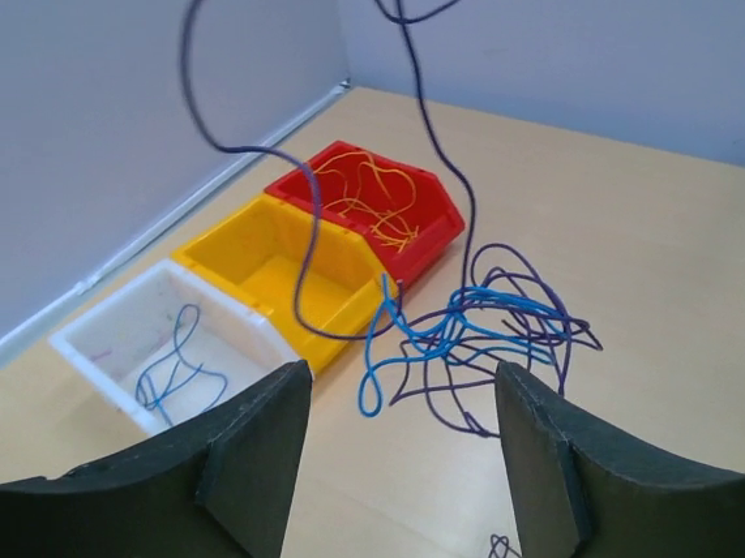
If the photo were rotated a quarter turn counterclockwise, would the white bin at pixel (x=114, y=340) end up nearer the top or bottom?

bottom

Which side, left or right, should the arm veer to deliberately nudge the white bin at pixel (x=114, y=340)?

left

